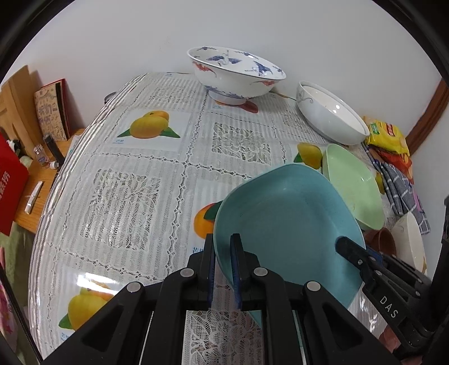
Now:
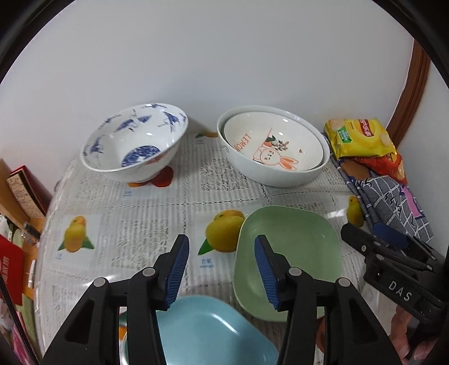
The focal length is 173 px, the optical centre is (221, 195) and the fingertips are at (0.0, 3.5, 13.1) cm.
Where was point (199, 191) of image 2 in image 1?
[282, 124]
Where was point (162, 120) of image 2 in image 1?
[251, 67]
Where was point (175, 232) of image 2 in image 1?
[273, 143]
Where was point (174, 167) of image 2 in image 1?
[257, 104]
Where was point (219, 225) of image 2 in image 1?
[306, 147]
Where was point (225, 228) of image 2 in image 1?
[310, 151]
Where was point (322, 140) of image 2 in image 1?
[364, 124]
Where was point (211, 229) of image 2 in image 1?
[301, 148]
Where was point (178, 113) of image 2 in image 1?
[270, 65]
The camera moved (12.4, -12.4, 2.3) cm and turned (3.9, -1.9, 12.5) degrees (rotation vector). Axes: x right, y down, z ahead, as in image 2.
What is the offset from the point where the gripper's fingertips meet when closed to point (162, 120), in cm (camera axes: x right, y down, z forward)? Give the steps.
In image 1: (251, 67)
Lens distortion: too large to triangulate
Depth: about 28.5 cm
Right of the camera: about -10.8 cm
Down from the camera: about -13.8 cm
Offset = (right, down, depth) - fingertips = (-10.8, -13.8, 28.5) - (0.0, 3.5, 13.1) = (-10.8, -17.3, 15.4) cm
Between the fingers? no
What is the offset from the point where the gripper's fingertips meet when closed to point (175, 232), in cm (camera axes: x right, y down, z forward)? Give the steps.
In image 1: (273, 143)
Lens distortion: small
Without the rotation = (273, 143) rotated by (-3.9, 1.9, -12.5) degrees = (267, 145)
Disparity in x = 267 - 175 = 92 px
Pixels from centre = 267 - 221 = 46 px
Depth = (focal length * move right - pixels from centre * move ahead) / disparity = (173 * 12.4 - 46 * 2.3) / 92 = (2145.2 - 105.8) / 92 = 2039.4 / 92 = 22.2 cm
Right of the camera: about -6.1 cm
Down from the camera: about 4.9 cm
Offset = (right, down, depth) - fingertips = (-6.1, 4.9, 22.2) - (0.0, 3.5, 13.1) = (-6.1, 1.4, 9.1) cm
Between the fingers? no
